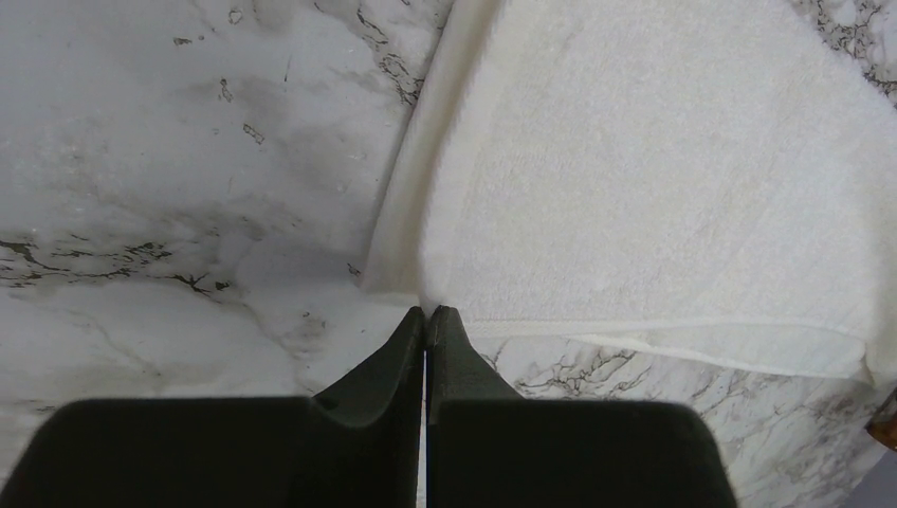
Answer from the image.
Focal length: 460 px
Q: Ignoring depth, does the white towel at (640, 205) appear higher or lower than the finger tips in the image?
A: The white towel at (640, 205) is higher in the image.
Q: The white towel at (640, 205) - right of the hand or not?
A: yes
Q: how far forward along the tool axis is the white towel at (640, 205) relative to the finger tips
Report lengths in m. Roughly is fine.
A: About 0.06 m along the axis.
